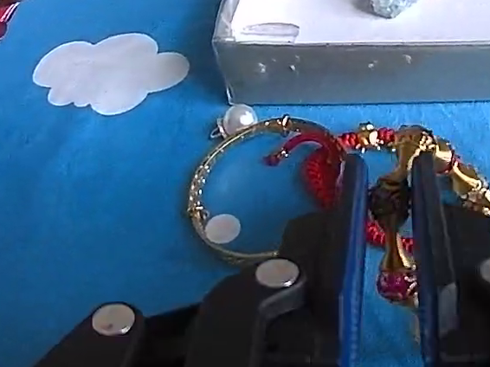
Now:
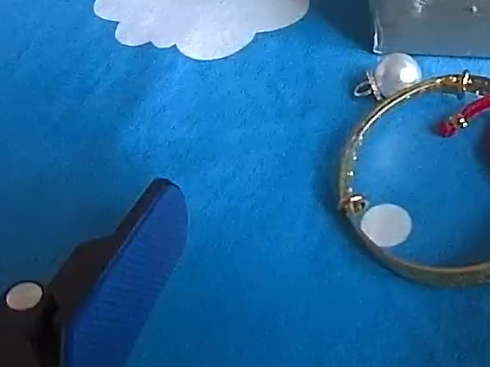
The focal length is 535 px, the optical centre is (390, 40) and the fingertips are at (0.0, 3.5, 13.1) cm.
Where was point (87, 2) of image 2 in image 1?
[28, 72]
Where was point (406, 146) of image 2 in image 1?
[242, 173]
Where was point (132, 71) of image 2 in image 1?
[57, 125]
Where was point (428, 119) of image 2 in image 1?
[259, 153]
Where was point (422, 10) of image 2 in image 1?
[265, 70]
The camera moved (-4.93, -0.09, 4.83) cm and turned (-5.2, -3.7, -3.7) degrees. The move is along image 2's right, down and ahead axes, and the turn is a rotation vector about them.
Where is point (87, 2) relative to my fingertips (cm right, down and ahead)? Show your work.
Same point in image 1: (28, 72)
Lens distortion: too large to triangulate
Estimated depth: about 19.5 cm
Right of the camera: about -12.5 cm
Down from the camera: about -1.6 cm
Offset = (right, down, depth) - fingertips = (-12.5, -1.6, 19.5) - (0.0, 3.5, 13.1) = (-12.5, -5.1, 6.4) cm
Between the fingers? no
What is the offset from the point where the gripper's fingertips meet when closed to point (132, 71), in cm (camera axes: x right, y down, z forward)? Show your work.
Same point in image 1: (57, 125)
Lens distortion: too large to triangulate
Estimated depth: about 16.7 cm
Right of the camera: about -8.8 cm
Down from the camera: about 1.1 cm
Offset = (right, down, depth) - fingertips = (-8.8, 1.1, 16.7) - (0.0, 3.5, 13.1) = (-8.8, -2.4, 3.6) cm
Between the fingers? no
